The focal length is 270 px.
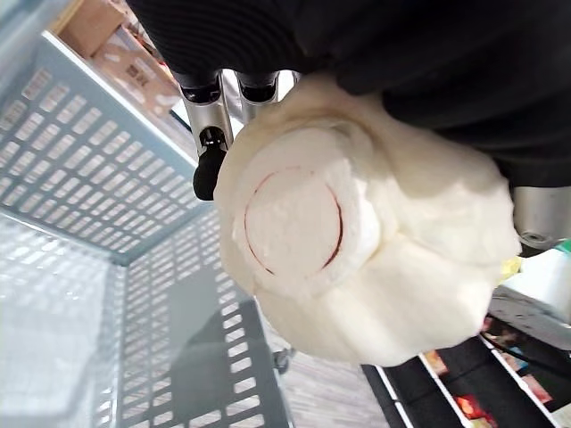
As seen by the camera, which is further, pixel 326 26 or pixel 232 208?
pixel 232 208

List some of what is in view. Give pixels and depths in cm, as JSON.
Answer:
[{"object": "cabbage", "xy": [357, 242], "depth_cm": 6.5}]

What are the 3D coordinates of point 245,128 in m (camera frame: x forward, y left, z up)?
(0.091, 0.016, 0.032)

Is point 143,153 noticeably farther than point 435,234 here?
Yes

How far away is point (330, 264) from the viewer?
6.9 cm

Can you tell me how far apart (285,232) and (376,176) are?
0.027 meters

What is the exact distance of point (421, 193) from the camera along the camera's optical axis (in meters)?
0.067

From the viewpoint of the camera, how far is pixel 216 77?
114 mm

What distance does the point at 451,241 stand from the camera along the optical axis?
67 mm

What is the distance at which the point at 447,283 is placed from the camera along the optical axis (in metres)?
0.068

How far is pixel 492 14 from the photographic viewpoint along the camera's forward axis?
39 mm

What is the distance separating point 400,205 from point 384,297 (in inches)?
0.97

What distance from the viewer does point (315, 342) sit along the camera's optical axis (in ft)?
0.261

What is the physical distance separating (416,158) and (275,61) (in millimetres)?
49

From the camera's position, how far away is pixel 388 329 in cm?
7.5

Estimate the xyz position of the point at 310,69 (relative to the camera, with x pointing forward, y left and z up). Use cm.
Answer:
(7.9, -0.5, 4.5)

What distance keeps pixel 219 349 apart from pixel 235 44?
0.843ft

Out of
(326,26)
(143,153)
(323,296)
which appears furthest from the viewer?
(143,153)
